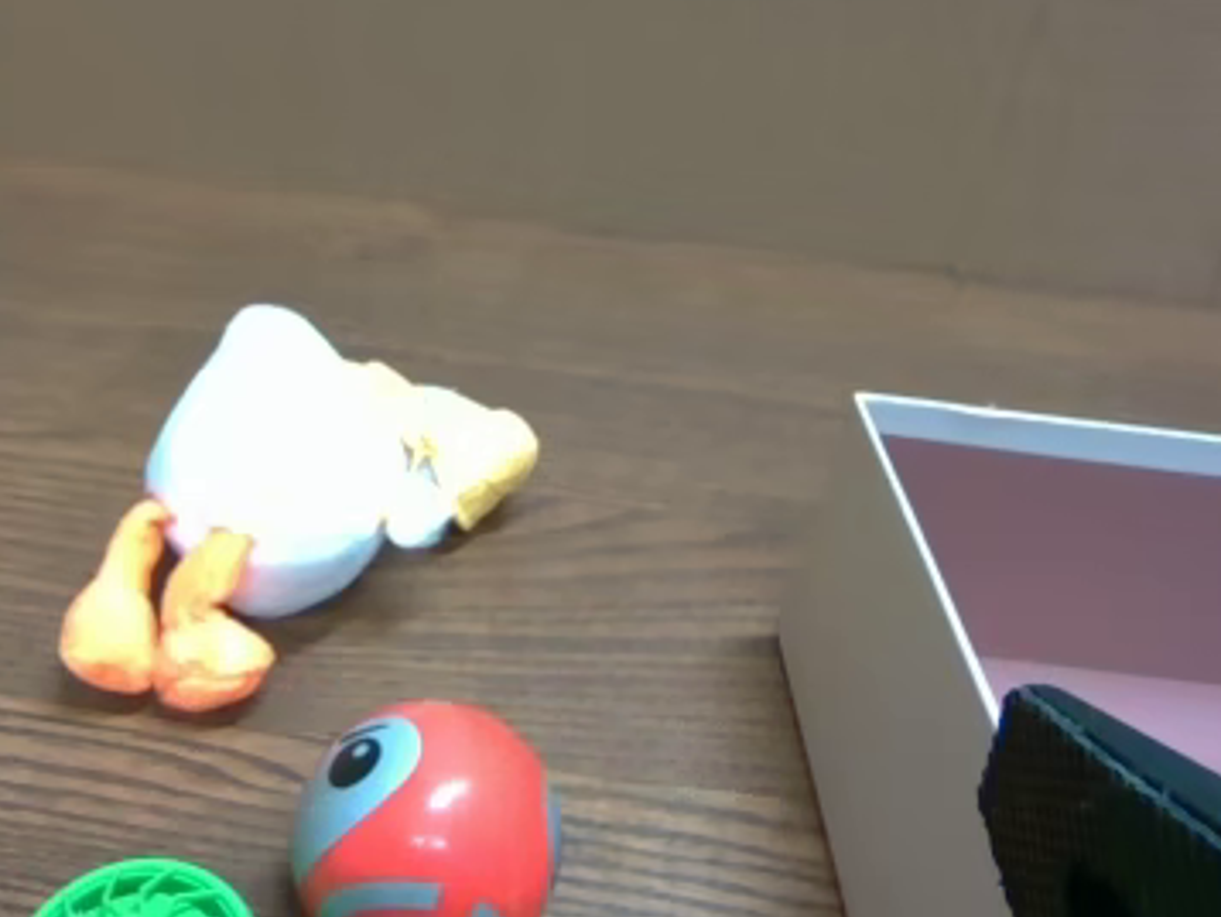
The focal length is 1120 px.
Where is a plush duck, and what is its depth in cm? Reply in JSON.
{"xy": [319, 460], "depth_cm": 31.8}
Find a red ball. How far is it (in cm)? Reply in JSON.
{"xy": [425, 840], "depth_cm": 21.8}
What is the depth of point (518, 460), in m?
0.372
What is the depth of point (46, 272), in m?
0.513
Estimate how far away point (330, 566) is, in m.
0.315
